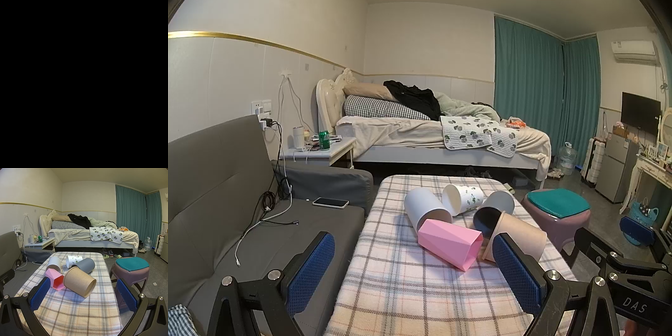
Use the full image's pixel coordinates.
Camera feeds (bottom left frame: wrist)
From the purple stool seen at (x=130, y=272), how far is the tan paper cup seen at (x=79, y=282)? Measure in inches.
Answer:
I'd say 15.5 in.
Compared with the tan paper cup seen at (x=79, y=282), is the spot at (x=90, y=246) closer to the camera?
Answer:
No.
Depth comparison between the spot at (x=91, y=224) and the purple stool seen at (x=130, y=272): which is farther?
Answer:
The spot at (x=91, y=224) lies farther out.
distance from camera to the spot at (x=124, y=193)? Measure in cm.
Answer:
231.4 cm from the camera.
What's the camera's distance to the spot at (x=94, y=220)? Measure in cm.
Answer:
199.7 cm, roughly.
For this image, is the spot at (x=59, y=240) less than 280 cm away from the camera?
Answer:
Yes.
